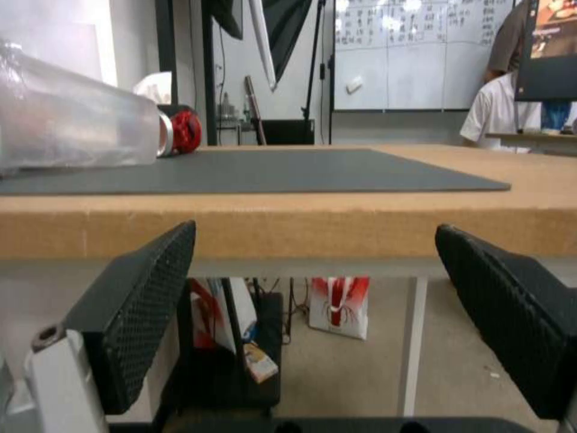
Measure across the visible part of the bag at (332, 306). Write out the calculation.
Real span: about 28.6 cm
Edge pixels: (310, 306), (366, 308)
Span in pixels = sqrt((366 - 310)^2 + (308 - 306)^2) = 56 px
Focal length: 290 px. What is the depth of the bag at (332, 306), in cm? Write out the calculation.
Distance from the camera = focal length * real span / span in pixels = 290 * 28.6 / 56 = 148.1 cm
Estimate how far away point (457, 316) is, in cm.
165.6
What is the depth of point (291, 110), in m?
2.784
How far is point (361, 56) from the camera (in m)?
2.459
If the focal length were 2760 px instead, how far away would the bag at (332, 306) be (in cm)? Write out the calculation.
Distance from the camera = focal length * real span / span in pixels = 2760 * 28.6 / 56 = 1409.6 cm
